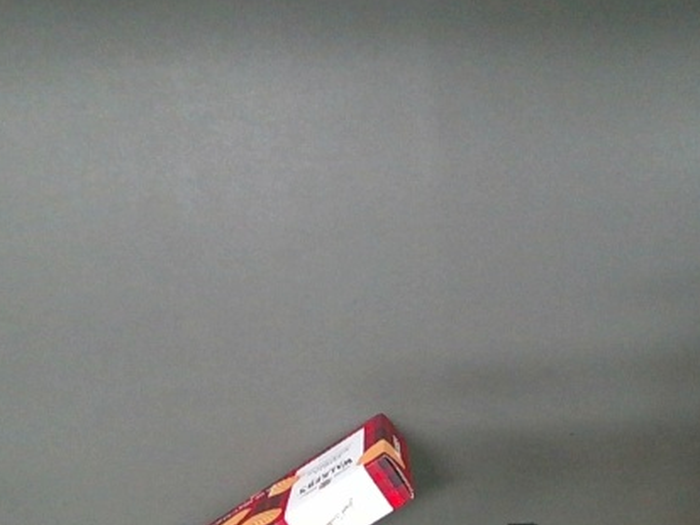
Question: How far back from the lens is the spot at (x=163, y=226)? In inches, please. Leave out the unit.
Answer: 22.0

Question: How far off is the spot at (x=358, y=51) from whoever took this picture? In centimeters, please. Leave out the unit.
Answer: 54.4

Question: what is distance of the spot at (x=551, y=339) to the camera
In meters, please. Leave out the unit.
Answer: 0.555

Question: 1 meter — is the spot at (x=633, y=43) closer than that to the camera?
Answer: yes

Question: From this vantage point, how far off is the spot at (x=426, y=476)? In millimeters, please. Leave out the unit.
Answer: 568

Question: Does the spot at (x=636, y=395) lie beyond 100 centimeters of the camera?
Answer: no

